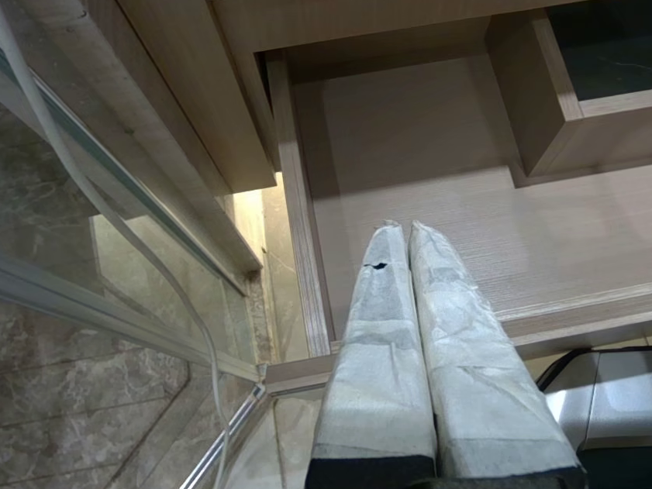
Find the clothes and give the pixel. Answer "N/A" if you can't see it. N/A
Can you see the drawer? Yep
